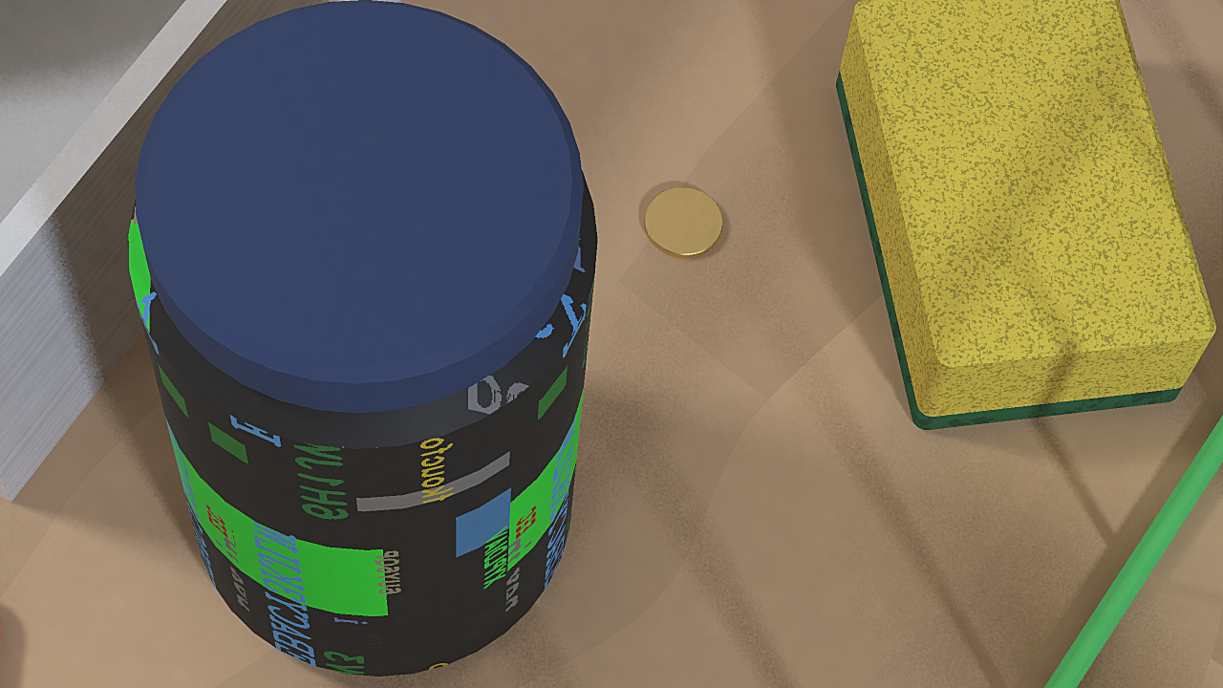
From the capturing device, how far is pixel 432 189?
0.406 meters

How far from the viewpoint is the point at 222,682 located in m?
0.510

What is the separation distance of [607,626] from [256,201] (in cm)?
15.5

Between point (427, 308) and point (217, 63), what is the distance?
60 mm

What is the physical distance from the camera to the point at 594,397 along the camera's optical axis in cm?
54.5

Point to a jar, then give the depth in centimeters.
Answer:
(369, 328), 39.4 centimeters

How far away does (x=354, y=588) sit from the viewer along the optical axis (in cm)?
46.2

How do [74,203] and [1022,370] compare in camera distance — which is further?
[1022,370]

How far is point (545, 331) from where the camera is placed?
41.4 cm

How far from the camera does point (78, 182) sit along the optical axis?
0.478 meters

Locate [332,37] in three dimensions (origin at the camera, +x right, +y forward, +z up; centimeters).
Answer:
(-4.8, 41.9, 5.3)

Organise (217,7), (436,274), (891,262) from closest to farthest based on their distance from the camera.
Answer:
(436,274)
(217,7)
(891,262)

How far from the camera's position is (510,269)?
1.313 feet

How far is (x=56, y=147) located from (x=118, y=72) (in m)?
0.025

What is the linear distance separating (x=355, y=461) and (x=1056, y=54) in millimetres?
221

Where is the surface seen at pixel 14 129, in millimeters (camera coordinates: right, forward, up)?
(-139, 566, 50)

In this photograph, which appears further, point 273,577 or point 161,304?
point 273,577

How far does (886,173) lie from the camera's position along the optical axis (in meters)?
0.545
